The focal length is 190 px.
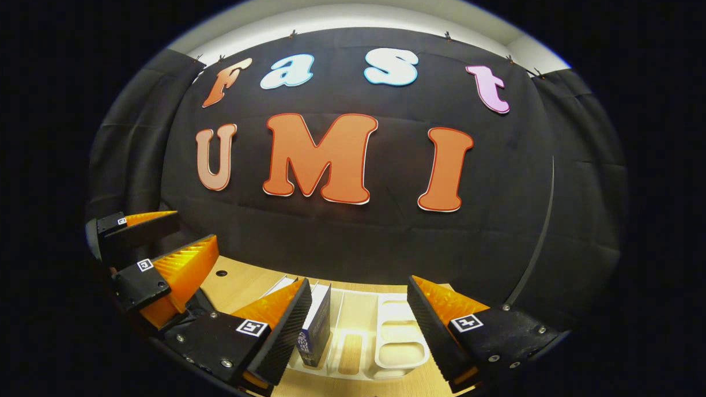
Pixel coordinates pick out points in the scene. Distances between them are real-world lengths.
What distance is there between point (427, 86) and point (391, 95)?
0.131m

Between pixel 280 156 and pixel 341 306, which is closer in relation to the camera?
pixel 341 306

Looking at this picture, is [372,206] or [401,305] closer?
[401,305]

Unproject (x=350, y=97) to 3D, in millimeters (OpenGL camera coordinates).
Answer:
(-7, 347, -483)

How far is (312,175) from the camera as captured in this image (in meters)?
0.547

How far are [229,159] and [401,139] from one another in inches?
23.94

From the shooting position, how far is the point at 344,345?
0.317 metres

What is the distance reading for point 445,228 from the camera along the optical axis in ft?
1.829

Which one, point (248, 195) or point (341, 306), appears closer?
point (341, 306)

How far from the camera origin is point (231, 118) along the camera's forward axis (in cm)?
53.7

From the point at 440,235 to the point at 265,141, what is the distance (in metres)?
0.686

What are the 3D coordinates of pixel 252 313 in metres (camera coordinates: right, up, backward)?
(-0.061, -0.077, -0.078)

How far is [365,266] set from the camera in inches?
24.94

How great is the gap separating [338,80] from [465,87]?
0.423m

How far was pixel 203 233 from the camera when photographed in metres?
0.687

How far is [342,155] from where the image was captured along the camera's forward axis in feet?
1.715

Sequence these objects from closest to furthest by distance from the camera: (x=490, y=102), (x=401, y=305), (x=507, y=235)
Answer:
(x=401, y=305) → (x=490, y=102) → (x=507, y=235)

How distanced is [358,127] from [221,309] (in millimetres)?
766

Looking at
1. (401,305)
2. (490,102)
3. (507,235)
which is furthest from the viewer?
(507,235)

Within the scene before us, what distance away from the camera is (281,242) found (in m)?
0.643

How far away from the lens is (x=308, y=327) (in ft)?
0.642

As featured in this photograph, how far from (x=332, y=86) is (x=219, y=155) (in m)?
0.518

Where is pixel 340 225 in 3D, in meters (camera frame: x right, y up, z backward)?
(-0.041, -0.099, -0.590)
